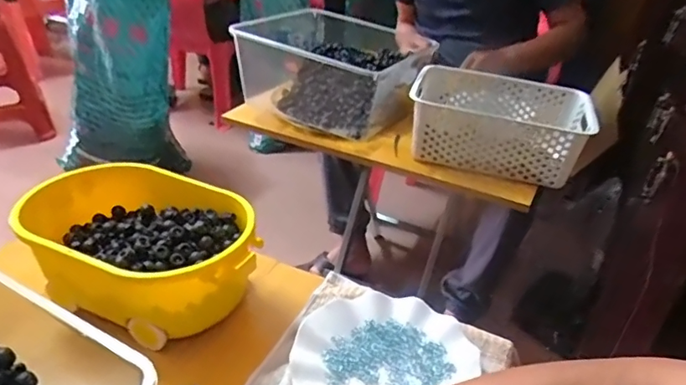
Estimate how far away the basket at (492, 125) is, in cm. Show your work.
Opposite edges: (409, 95), (598, 133)
True size ≈ 34.3 cm
Size in the image = √((598 - 409)² + (133 - 95)²) = 193 px
Focal length ≈ 520 px
Distance = focal length · true size / size in the image = 520 · 34.3 / 193 = 92.4 cm
